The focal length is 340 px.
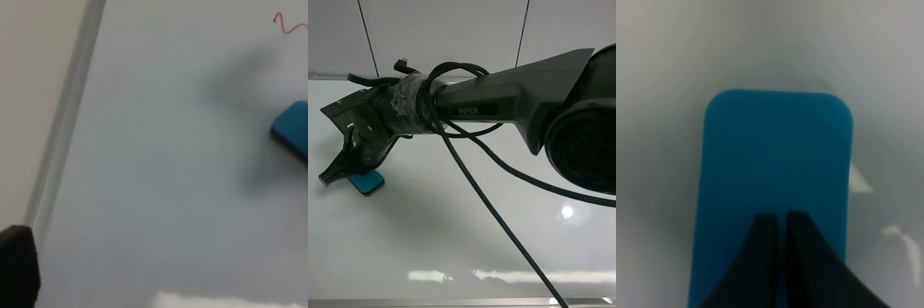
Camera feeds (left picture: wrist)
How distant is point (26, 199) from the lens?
0.352m

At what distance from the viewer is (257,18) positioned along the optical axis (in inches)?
18.41

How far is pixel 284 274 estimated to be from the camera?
313 mm

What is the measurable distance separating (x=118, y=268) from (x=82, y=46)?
0.281 m

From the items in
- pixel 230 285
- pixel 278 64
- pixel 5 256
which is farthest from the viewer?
pixel 278 64

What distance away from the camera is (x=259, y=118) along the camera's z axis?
0.398m

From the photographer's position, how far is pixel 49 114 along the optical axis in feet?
1.304

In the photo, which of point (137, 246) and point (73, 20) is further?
point (73, 20)

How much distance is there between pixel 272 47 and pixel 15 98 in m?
0.328

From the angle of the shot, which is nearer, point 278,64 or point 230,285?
point 230,285

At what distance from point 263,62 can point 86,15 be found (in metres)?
0.247

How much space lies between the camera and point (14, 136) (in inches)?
15.11

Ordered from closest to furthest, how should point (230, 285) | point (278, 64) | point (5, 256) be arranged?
point (5, 256) → point (230, 285) → point (278, 64)

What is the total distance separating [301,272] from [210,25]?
12.86 inches

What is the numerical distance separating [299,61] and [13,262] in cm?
43.4

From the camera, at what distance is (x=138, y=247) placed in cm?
32.9

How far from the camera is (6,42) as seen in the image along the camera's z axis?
44.5cm

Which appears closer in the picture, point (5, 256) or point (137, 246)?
point (5, 256)

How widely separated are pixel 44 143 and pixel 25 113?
0.150ft

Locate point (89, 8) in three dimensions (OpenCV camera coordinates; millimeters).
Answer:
(-90, -202, 477)

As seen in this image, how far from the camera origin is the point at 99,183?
1.186ft

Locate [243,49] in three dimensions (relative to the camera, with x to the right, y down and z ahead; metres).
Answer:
(0.118, -0.138, 0.441)

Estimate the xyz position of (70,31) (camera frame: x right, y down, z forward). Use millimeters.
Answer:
(-109, -162, 457)
